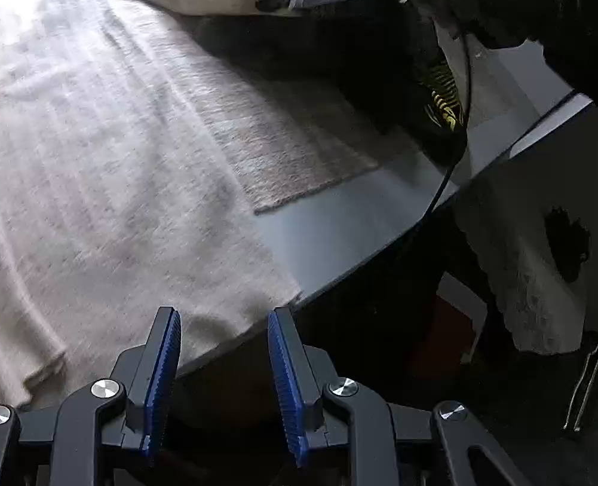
| camera-to-cream knit sweater at 22,127 distance | 167 millimeters. |
| farther item, the beige woven mat at 291,127 vs pixel 473,226 | Pixel 473,226. |
| camera-to-pixel 317,269 distance | 253 millimeters. |
| which farther pixel 334,430 or pixel 263,257 | Pixel 263,257. |
| pixel 209,317 depth from viewpoint | 191 millimeters. |
| distance the beige woven mat at 291,127 to pixel 334,430 | 259 millimeters. |
| depth at pixel 150,51 | 242 millimeters. |
